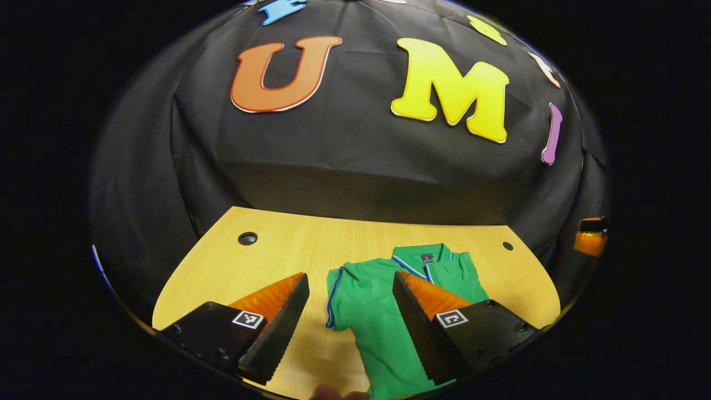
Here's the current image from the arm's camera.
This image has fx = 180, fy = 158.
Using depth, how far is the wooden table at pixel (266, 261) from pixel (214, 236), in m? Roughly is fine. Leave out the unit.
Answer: 0.18
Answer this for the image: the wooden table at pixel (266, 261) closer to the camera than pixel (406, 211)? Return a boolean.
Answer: True
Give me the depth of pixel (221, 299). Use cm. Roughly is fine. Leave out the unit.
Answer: 21
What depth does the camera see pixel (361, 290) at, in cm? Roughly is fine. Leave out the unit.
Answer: 29
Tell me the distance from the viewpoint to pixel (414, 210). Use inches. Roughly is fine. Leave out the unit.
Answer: 19
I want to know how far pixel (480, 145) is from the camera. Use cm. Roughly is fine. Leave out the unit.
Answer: 37
